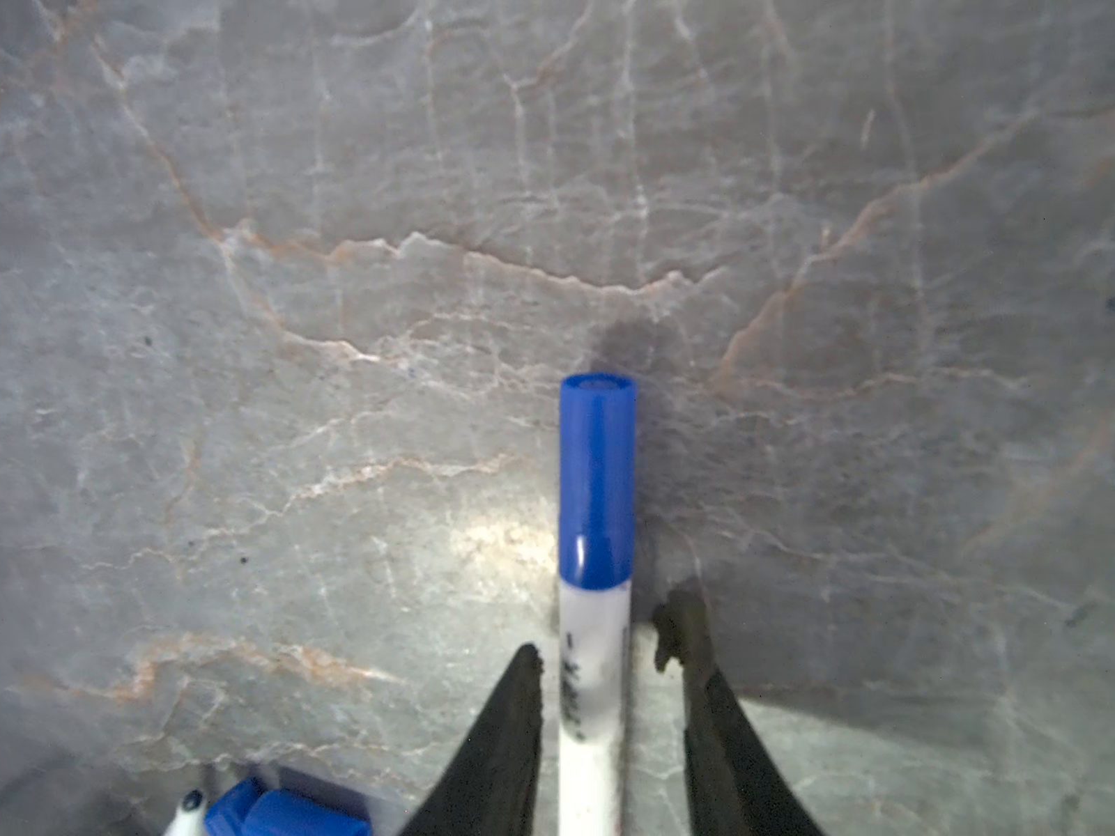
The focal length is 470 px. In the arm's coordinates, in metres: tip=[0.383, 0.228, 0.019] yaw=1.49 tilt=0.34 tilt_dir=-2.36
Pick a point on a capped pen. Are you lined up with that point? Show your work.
Capped pen: at (590, 709)
Spot straight below the gripper: (607, 669)
Error right in the image ≈ -0.001 m
Error up in the image ≈ -0.002 m
Image right, in the arm's axes = (cos(yaw), sin(yaw)) = (cos(1.49), sin(1.49)) = (0.081, 0.997)
Image up, in the arm's axes = (-sin(yaw), cos(yaw)) = (-0.997, 0.081)
Move = error right · image right + error up · image up = -0.001 · (0.081, 0.997) + (-0.002) · (-0.997, 0.081) = (0.002, -0.001) m
Goal = tip + move = (0.383, 0.228) + (0.002, -0.001) = (0.385, 0.227) m
Distance to move = √(0.002² + (-0.001)²) = 0.002 m
Lined up (within 0.02 m)? 0.002 < 0.02, so yes
